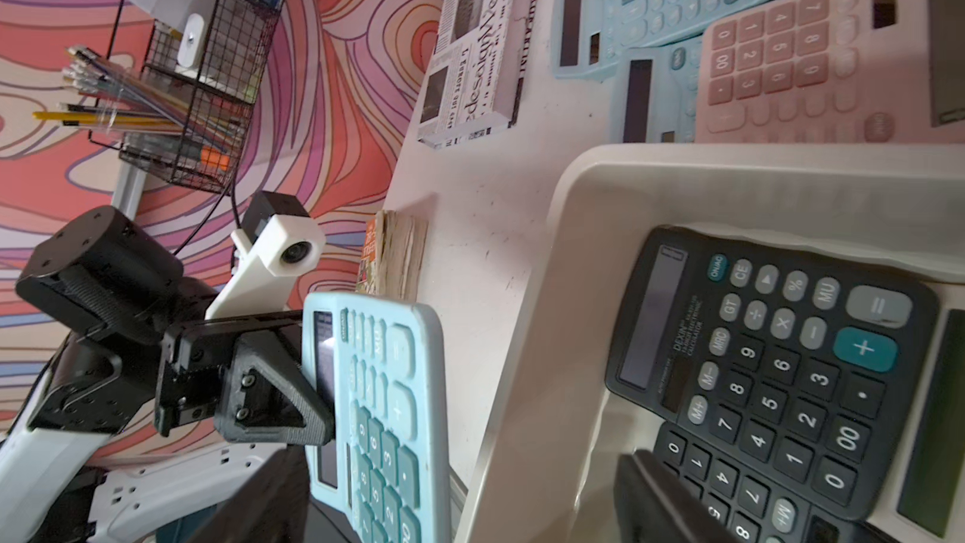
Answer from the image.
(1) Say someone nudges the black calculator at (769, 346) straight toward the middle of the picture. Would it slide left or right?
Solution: Left
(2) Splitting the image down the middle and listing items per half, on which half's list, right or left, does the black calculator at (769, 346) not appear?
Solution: Left
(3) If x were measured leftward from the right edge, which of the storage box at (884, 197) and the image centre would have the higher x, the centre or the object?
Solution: The centre
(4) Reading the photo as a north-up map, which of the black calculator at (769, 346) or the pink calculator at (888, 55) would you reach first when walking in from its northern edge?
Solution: The pink calculator
